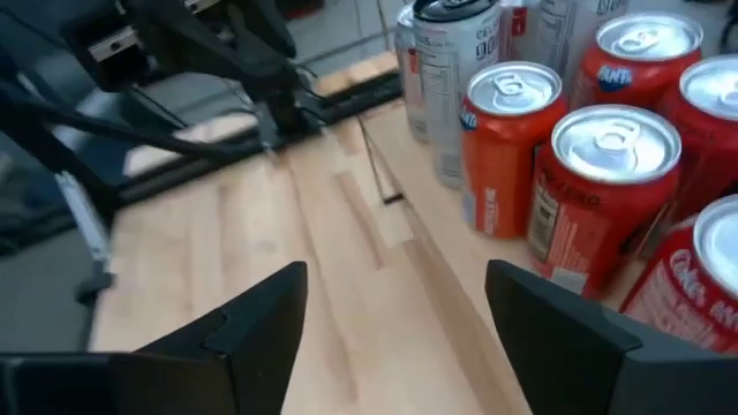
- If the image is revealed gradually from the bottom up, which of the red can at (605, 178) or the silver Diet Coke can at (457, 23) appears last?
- the silver Diet Coke can
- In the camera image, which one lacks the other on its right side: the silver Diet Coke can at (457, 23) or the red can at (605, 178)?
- the red can
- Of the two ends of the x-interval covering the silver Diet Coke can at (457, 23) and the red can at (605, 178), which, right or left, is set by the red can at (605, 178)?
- right
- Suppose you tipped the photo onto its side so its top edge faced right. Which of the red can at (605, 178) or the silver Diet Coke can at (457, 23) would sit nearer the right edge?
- the silver Diet Coke can
